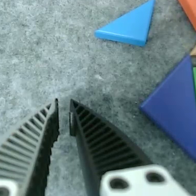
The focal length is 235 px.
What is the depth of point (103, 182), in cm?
7.2
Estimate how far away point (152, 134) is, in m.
0.154
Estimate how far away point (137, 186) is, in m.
0.069
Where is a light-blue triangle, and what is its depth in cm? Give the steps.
Pixel: (127, 27)
Opposite edges: (123, 15), (141, 46)
Apparent size = √((141 - 123)² + (46 - 15)²) = 36 px
Real size ≈ 2.5 cm
Distance = focal length · real size / apparent size = 235 · 2.5 / 36 = 16.3 cm
